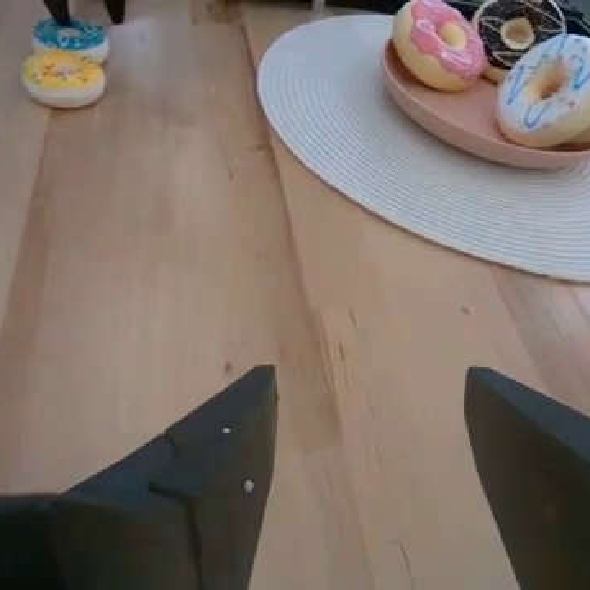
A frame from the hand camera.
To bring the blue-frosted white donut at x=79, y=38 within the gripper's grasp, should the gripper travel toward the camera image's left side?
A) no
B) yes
B

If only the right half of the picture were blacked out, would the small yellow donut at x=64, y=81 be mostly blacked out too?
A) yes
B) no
B

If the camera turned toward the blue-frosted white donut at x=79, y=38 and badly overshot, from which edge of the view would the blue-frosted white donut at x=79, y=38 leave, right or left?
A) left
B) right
B

